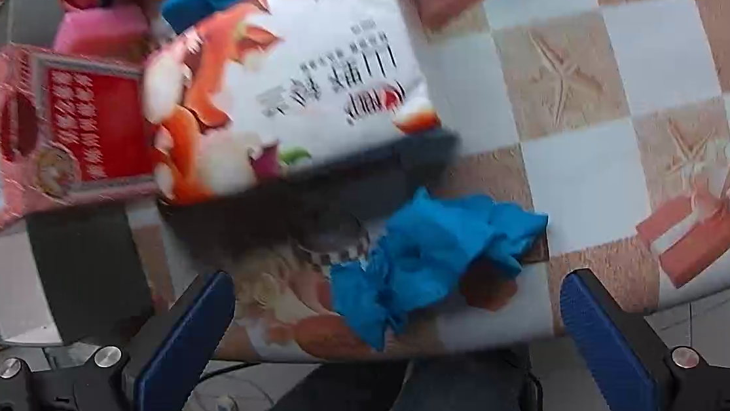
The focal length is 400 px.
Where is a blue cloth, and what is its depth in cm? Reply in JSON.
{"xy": [432, 259], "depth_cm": 16.2}
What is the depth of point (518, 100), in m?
0.200
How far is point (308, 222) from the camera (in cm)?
23.1
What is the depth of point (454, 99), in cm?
20.9
